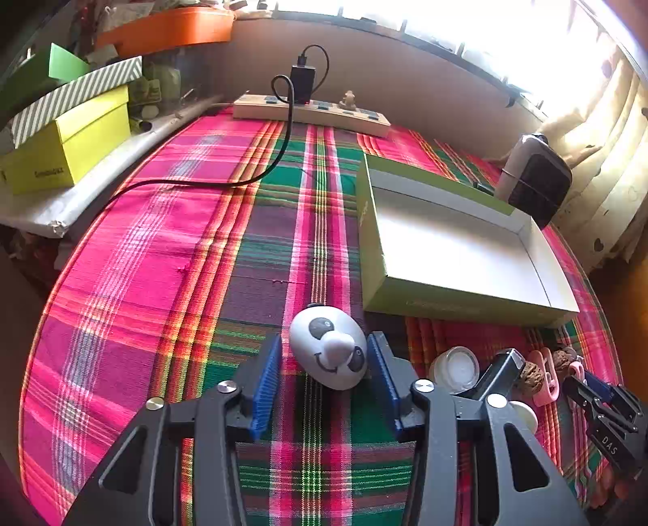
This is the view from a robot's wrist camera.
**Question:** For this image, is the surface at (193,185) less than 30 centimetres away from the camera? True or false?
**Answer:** True

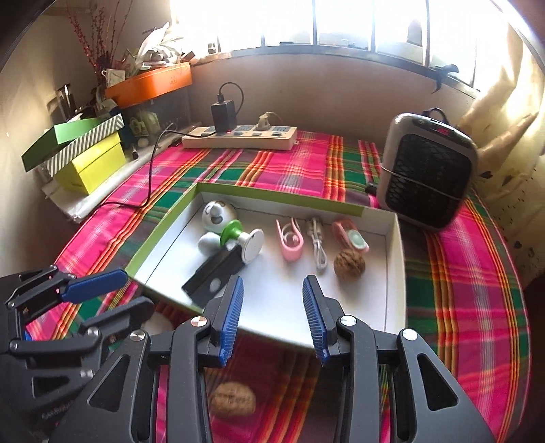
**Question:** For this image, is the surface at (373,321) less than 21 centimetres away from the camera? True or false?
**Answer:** True

